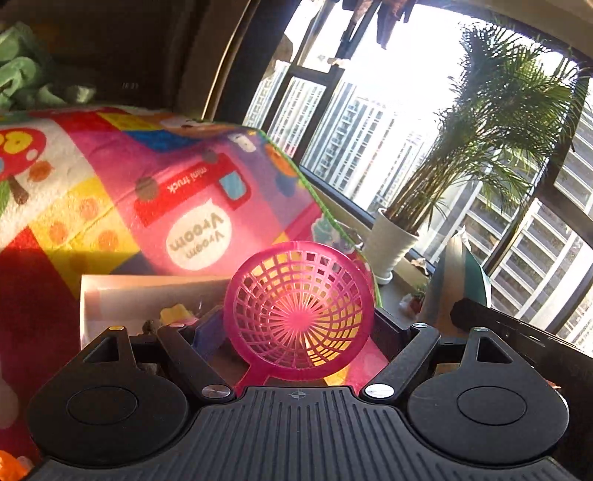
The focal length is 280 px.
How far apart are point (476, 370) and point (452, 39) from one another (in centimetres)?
227.5

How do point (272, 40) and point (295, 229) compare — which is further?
point (272, 40)

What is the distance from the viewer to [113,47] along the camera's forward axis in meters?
0.51

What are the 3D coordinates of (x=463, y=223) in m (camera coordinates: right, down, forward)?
(1.189, -0.145, 1.713)

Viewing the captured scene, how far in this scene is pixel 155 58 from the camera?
1.956 feet

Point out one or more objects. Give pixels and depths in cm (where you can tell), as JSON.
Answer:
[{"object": "white pot", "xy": [393, 244], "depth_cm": 162.3}, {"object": "yellow toy", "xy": [175, 315], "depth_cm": 24.6}, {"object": "pink plastic sieve", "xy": [300, 311]}, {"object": "white box container", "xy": [111, 292], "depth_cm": 21.4}, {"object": "colourful play mat", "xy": [122, 185], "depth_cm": 25.3}]

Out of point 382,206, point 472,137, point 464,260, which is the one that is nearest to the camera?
point 464,260

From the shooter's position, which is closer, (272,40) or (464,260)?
(464,260)

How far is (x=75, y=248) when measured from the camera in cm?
22.4

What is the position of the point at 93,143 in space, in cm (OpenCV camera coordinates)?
(-24.7, -12.2, 25.5)

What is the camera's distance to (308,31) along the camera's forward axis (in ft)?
7.89

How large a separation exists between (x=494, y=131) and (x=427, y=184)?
0.57m

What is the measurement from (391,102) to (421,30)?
71.2 cm

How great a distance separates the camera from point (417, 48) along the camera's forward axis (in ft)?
5.06

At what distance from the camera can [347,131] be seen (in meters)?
2.42

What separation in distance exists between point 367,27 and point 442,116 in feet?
4.23

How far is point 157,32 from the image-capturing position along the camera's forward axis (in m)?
0.57

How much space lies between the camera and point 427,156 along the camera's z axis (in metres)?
1.56
